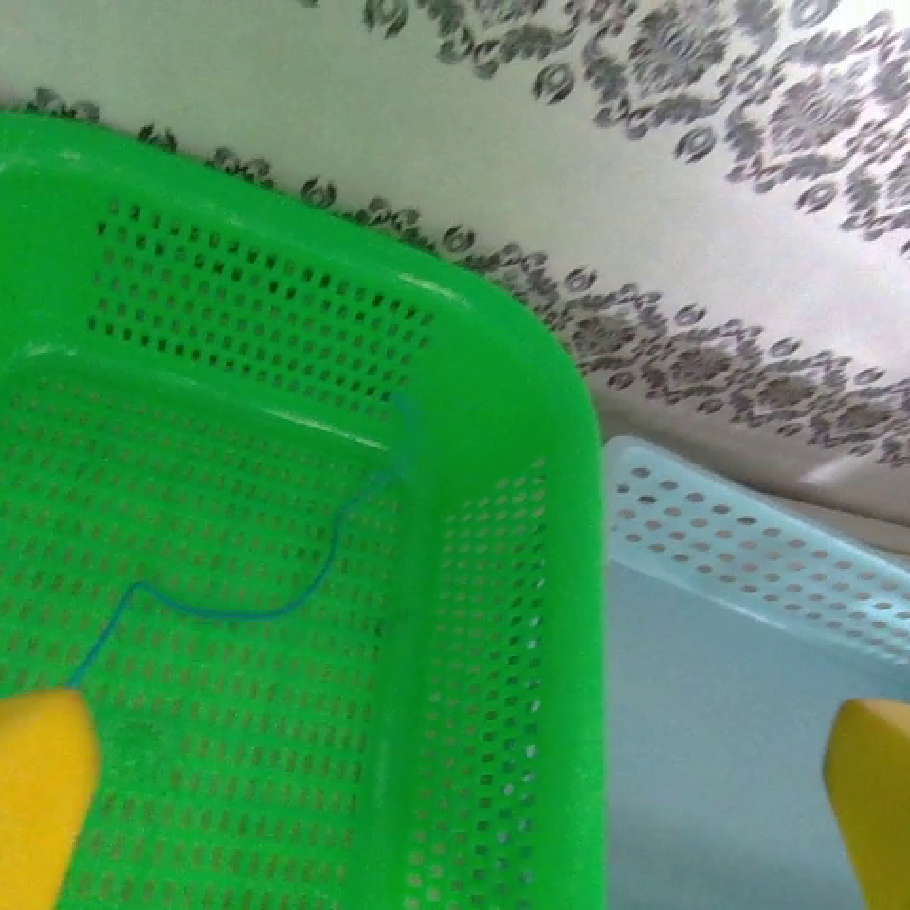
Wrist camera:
The blue basket @ (725, 700) sits 329mm from the gripper's fingertips.
The green basket @ (135, 361) sits 272mm from the gripper's fingertips.
